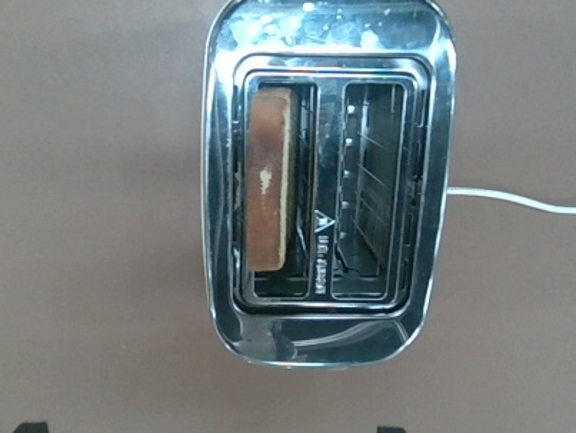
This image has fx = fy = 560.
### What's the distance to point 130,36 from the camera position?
About 493 mm

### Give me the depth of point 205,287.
About 556 mm

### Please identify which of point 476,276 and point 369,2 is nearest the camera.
Point 369,2

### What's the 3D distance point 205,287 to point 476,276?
About 276 mm

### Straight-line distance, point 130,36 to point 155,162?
About 114 mm

